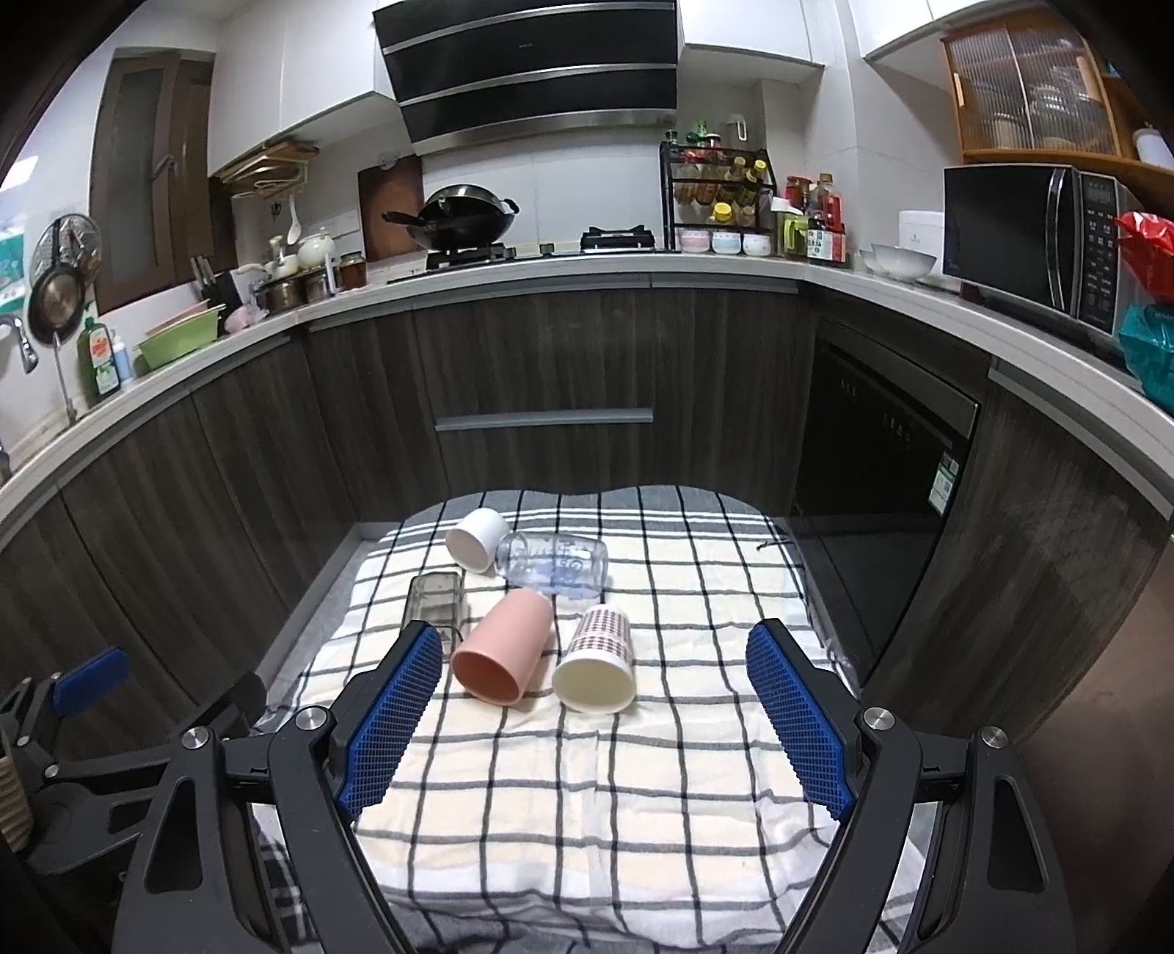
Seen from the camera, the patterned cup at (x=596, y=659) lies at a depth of 35.3 centimetres.
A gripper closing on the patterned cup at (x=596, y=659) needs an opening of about 6.2 centimetres.
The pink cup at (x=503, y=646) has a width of 6.6 centimetres.
